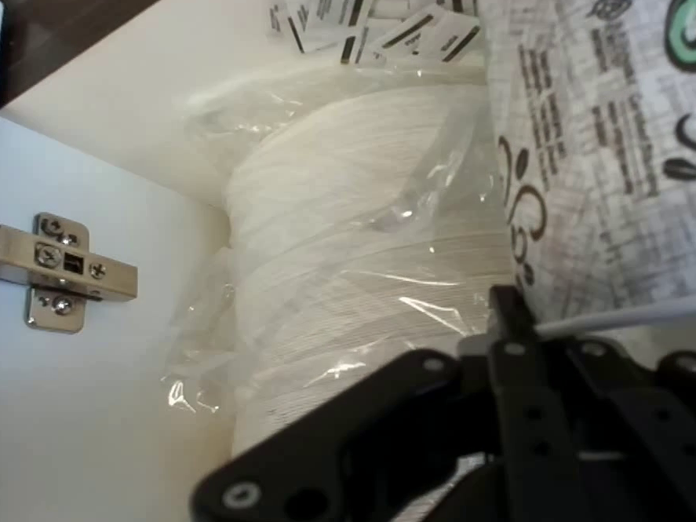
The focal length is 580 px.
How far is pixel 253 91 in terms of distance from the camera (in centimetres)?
27.6

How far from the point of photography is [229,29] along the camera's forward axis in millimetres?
242

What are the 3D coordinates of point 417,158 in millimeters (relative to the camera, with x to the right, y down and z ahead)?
(31, -45, 251)

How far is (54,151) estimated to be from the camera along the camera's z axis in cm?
29.9

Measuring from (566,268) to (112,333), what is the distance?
232 mm

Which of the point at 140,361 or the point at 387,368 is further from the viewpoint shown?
the point at 140,361

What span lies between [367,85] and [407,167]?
0.159 ft

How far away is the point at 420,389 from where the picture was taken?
11.0cm

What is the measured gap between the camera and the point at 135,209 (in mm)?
328

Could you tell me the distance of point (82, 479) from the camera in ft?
0.84

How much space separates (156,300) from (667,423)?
0.902ft

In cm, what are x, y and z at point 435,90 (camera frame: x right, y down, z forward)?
(4.1, -7.9, 26.4)

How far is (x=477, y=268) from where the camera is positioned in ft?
0.73

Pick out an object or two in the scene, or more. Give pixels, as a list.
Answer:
- paper cup (637, 151)

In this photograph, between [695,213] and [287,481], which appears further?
[695,213]

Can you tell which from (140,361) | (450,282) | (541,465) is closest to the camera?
(541,465)

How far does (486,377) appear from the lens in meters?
0.12

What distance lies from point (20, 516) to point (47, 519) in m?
0.01
